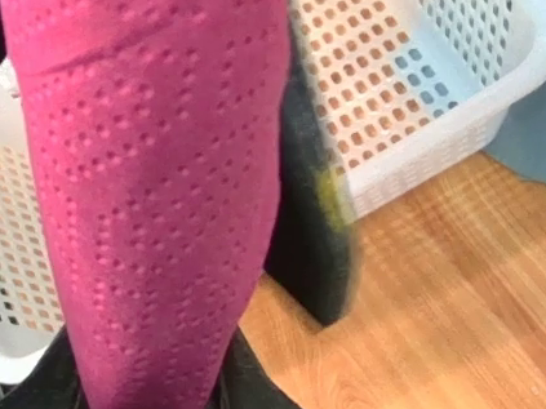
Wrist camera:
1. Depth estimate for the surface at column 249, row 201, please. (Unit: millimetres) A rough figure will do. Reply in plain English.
78 mm.
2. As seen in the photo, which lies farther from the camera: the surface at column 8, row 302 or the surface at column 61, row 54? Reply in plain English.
the surface at column 8, row 302
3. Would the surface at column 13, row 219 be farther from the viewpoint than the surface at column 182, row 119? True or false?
True.
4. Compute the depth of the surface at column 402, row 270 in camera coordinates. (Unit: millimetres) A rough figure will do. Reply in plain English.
The depth is 492 mm.
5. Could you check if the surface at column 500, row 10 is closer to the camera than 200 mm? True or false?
False.
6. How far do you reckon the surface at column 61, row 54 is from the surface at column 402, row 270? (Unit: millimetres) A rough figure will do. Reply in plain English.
My estimate is 440 mm.
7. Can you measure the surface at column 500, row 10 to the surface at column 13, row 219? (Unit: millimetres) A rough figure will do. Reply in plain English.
approx 323 mm
